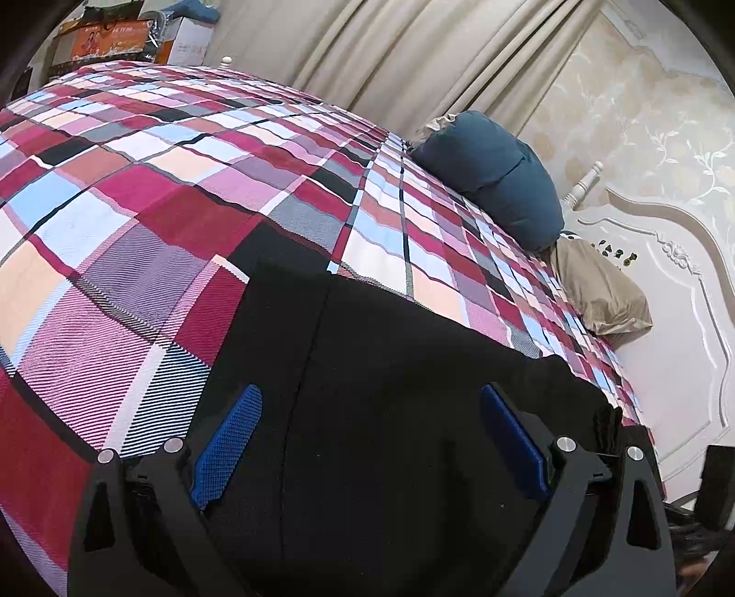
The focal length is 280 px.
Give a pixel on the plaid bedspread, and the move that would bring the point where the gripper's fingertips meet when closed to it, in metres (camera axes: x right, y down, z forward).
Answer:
(138, 220), offset (-0.141, -0.088, -0.006)

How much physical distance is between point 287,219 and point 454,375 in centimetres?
16.4

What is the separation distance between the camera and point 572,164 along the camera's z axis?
1087 mm

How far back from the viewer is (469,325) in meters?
0.25

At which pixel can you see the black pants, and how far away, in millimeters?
[404, 413], 133 millimeters

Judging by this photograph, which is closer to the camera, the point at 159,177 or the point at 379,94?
the point at 159,177

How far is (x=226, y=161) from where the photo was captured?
220 mm

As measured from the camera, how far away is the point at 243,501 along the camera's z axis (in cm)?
7.8

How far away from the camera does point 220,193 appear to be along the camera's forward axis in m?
0.18

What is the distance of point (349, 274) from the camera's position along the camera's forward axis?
0.20 meters

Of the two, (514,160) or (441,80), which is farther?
(441,80)

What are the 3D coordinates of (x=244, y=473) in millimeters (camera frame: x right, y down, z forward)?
(-47, 63, 86)

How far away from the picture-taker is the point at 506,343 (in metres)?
0.26

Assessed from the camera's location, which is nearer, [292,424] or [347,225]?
[292,424]

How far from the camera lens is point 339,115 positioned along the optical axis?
30.98 inches

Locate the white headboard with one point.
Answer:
(680, 321)

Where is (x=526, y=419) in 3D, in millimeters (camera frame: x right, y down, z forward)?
(54, 39, 81)

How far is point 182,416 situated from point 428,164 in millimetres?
802

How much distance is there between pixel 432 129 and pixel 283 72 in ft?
3.18

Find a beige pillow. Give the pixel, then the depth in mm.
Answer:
(596, 289), 608 mm

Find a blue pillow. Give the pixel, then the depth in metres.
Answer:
[501,179], 0.661 metres

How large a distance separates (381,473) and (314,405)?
0.139 feet
